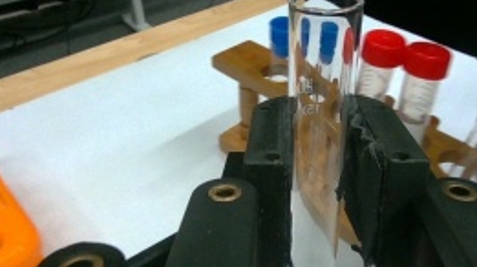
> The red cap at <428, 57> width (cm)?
About 1.9 centimeters, judging by the image.
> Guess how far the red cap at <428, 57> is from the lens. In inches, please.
That's 7.0 inches.
